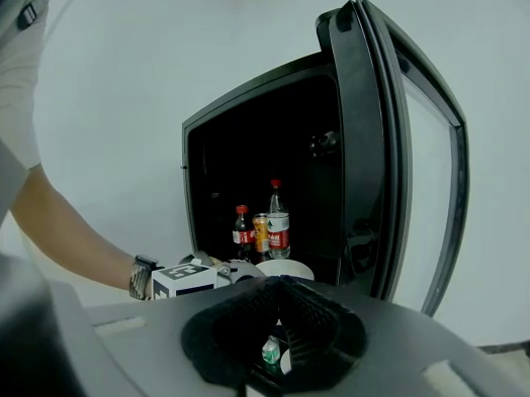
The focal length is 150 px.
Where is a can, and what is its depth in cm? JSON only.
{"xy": [262, 242], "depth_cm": 41.7}
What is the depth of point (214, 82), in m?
0.600
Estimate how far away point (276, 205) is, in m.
0.410
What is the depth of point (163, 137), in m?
0.474
